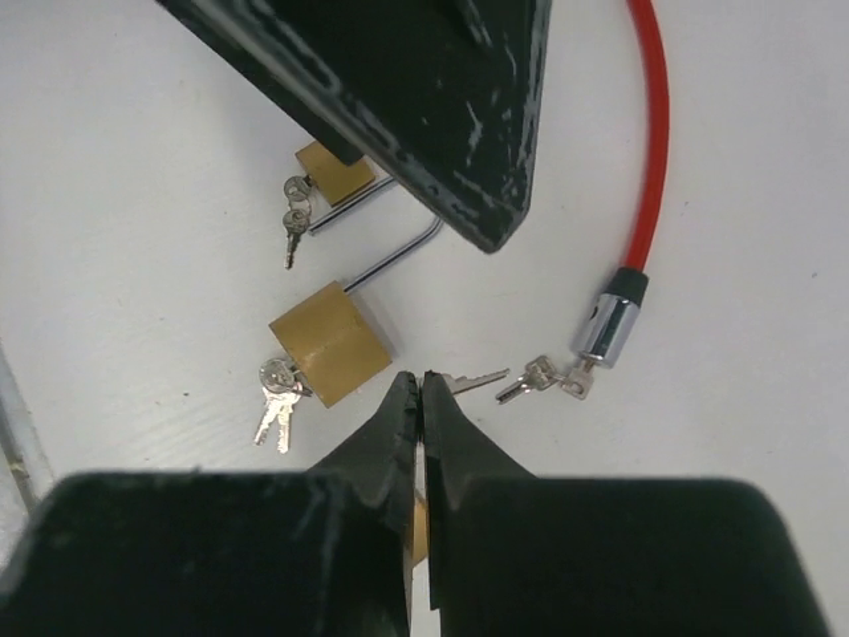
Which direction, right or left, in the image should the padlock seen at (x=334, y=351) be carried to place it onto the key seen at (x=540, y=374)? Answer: Right
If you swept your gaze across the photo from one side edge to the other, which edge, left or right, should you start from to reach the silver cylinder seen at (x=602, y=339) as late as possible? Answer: Left
